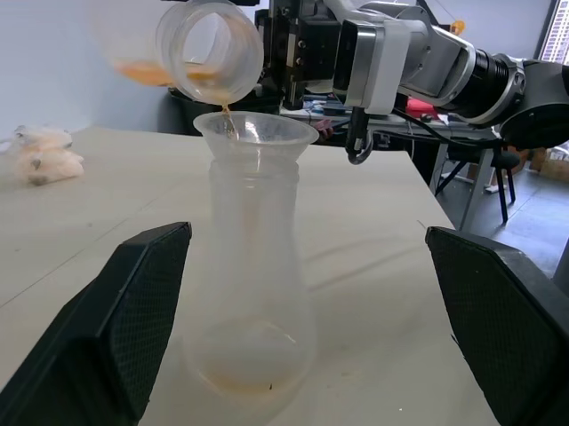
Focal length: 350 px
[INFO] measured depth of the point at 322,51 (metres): 0.203
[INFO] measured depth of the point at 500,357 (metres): 0.067
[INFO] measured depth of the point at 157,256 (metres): 0.074
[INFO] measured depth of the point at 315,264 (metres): 0.346
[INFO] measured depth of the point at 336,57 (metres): 0.207
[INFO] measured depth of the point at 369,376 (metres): 0.225
